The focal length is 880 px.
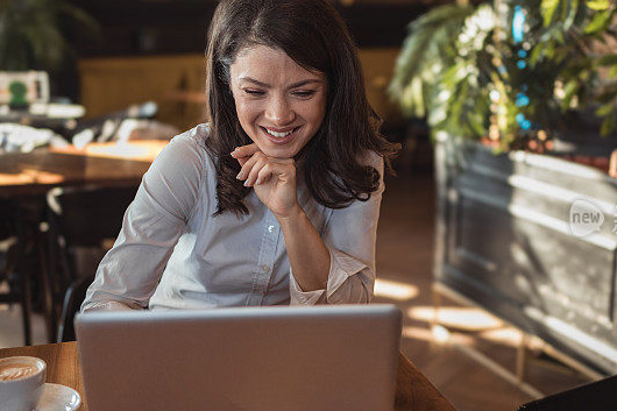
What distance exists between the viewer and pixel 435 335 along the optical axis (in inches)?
136

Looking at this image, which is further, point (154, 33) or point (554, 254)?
point (154, 33)

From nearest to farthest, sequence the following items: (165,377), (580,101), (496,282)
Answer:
(165,377) → (580,101) → (496,282)

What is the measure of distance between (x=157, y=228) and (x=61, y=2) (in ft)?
14.1

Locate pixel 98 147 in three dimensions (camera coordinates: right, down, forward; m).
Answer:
(-0.78, -0.22, 3.34)

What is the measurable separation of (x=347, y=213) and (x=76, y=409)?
1.91 feet

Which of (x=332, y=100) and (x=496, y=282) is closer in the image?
(x=332, y=100)

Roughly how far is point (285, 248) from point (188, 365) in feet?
2.01

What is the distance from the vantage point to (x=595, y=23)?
93.0 inches

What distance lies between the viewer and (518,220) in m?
2.92

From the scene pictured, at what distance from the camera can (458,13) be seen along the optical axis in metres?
3.26

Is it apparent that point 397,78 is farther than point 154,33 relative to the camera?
No

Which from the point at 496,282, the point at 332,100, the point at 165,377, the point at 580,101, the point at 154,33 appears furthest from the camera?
the point at 154,33

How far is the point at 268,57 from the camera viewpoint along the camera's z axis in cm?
138

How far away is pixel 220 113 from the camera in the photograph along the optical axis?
1544 mm

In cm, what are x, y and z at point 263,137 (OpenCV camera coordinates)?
(-7, -11, 144)

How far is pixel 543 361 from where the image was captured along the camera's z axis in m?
3.17

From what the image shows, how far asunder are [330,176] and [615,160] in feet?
4.64

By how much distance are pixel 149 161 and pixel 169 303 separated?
1.57m

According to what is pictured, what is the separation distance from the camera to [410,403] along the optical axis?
121 cm

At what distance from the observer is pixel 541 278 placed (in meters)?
2.84

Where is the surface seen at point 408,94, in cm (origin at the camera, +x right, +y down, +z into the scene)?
(40, -44, 347)

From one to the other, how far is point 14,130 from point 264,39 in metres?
2.27
